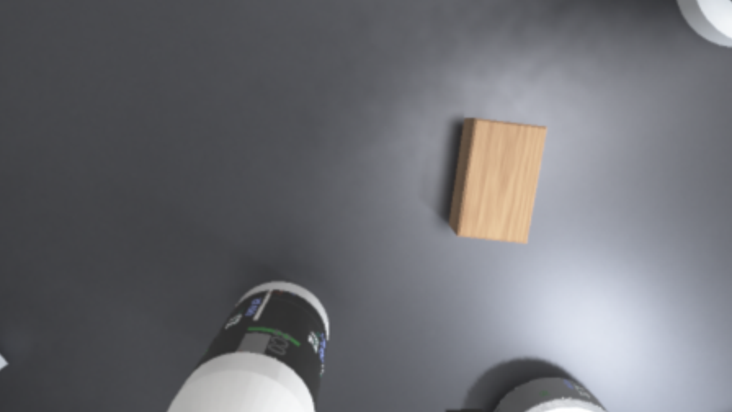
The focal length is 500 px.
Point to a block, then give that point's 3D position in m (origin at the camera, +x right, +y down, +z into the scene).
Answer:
[497,179], at (0.078, -0.016, 0.293)

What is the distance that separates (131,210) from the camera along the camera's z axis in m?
0.329

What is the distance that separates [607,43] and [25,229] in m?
0.392

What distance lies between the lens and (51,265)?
0.335 metres

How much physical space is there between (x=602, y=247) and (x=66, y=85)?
1.185ft

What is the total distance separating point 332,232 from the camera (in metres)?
0.332

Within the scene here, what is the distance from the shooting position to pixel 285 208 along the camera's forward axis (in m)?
0.329

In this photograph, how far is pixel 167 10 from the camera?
30.6 cm

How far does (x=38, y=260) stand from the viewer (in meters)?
0.335

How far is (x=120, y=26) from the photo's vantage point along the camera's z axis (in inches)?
12.12

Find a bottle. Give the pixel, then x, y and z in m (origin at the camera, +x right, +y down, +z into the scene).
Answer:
[245,388], at (-0.052, 0.079, 0.217)

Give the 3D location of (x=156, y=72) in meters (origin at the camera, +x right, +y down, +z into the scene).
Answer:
(-0.130, -0.083, 0.313)

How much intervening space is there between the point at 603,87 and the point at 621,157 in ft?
0.155

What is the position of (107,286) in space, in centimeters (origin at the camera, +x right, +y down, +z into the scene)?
(-17.3, 5.4, 33.8)

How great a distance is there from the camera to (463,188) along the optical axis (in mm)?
298

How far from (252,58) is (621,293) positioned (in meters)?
0.291
